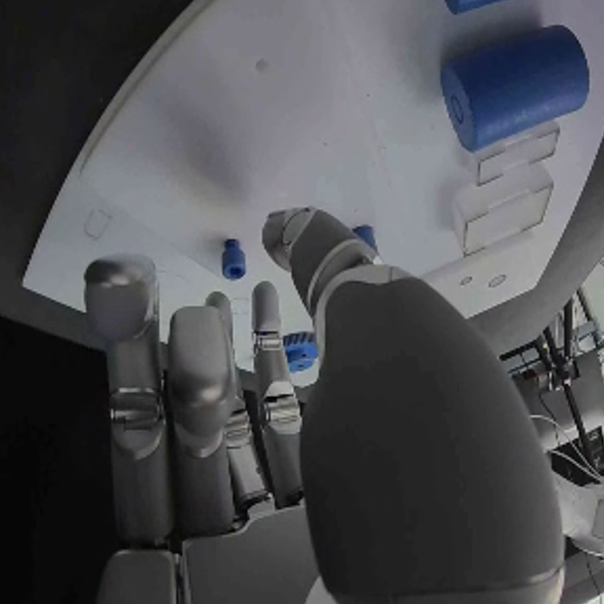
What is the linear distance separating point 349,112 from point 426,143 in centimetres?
4.8

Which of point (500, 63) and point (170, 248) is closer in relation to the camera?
point (500, 63)

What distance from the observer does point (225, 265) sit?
0.151m

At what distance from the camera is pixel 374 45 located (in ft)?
0.312

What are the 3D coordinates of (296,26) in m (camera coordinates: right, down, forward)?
(-0.004, -0.082, 0.087)

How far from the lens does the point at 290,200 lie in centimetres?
15.2

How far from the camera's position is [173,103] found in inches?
3.83

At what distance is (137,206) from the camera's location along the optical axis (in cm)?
12.7

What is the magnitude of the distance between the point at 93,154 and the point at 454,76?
0.494 feet

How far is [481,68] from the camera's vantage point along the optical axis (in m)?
0.085

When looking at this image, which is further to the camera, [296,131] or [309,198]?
[309,198]

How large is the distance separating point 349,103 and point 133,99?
9.0cm

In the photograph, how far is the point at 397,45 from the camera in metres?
0.095

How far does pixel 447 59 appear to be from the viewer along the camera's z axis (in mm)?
99

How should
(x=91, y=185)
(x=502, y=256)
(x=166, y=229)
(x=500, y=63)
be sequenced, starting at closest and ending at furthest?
(x=500, y=63) < (x=91, y=185) < (x=166, y=229) < (x=502, y=256)

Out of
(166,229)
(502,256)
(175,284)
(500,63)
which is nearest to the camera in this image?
(500,63)

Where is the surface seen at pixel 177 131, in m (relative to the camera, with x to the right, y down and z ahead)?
(-0.053, -0.059, 0.107)

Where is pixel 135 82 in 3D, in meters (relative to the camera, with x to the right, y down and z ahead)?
(-0.062, -0.066, 0.084)

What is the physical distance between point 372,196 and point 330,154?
0.126ft

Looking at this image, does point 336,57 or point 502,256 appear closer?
point 336,57

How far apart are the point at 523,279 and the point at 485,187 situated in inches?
8.26

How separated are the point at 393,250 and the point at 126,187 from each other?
0.173m

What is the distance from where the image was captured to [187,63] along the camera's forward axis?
0.088 meters
